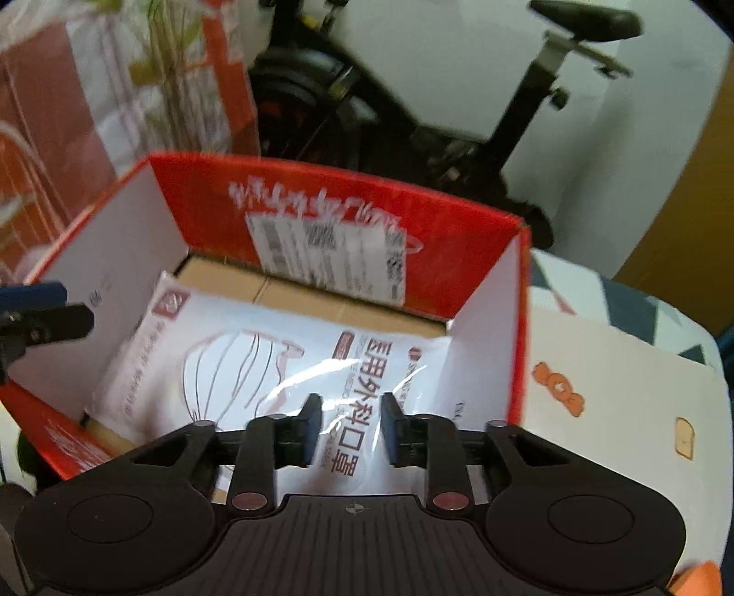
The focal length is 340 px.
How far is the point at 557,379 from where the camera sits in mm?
263

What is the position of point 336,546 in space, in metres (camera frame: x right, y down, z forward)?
(-0.002, 0.036, 0.046)

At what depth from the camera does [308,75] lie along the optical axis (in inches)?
26.01

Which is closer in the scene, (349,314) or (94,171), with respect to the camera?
(349,314)

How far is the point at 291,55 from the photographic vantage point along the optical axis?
62.6 centimetres

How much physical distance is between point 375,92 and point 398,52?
27.8 cm

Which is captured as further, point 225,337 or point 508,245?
point 225,337

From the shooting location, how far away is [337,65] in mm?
637

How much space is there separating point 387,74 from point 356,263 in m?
0.918

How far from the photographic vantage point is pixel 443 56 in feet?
2.404

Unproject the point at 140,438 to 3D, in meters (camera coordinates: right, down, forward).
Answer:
(-0.160, 0.090, 0.214)

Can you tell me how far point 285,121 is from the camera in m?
0.787

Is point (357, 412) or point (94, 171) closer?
point (357, 412)

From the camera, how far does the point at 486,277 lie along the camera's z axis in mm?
223

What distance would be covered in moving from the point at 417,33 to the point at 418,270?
91.1 centimetres

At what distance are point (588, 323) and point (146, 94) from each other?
724mm

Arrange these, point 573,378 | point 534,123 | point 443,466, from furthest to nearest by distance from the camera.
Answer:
1. point 534,123
2. point 573,378
3. point 443,466

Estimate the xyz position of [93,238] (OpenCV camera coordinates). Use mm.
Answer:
(-203, -65, 209)

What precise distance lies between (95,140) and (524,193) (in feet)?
3.951

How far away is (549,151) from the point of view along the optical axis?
854 mm

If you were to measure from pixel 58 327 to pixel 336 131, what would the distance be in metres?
0.810

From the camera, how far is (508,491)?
5.6 centimetres

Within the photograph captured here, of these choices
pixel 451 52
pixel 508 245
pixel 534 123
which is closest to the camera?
pixel 508 245
